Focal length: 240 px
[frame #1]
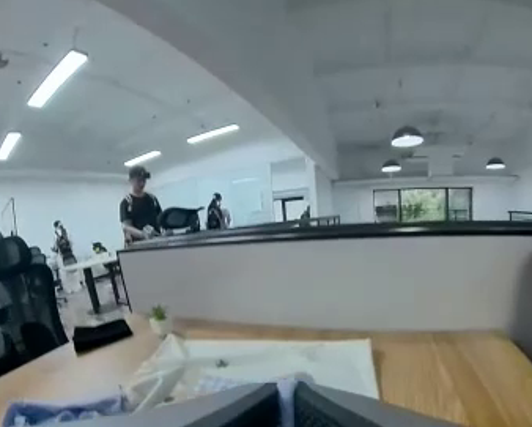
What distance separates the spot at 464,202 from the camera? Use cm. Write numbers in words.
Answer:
Four hundred seventy-four centimetres
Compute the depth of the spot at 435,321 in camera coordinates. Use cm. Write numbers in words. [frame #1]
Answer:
Forty-five centimetres
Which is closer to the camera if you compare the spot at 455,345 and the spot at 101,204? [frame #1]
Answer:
The spot at 455,345
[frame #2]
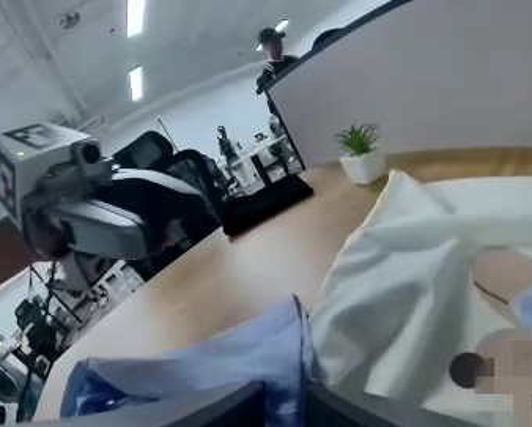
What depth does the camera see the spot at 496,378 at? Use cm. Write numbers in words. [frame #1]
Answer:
Twenty-four centimetres
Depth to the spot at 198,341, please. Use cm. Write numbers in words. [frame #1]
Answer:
Fifty-five centimetres
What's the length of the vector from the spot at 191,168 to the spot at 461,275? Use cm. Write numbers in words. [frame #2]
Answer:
Ninety-eight centimetres
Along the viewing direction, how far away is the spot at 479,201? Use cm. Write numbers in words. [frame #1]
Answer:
Four hundred sixty-two centimetres
